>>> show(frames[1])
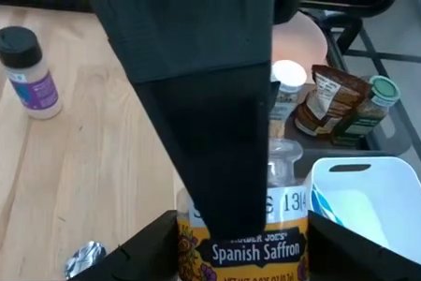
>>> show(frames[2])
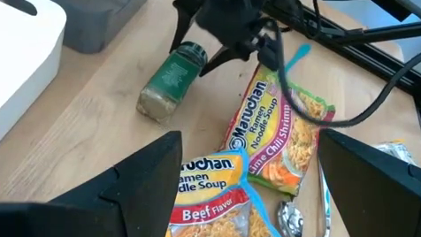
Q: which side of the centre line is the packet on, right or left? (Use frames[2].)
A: right
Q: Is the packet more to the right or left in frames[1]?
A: right
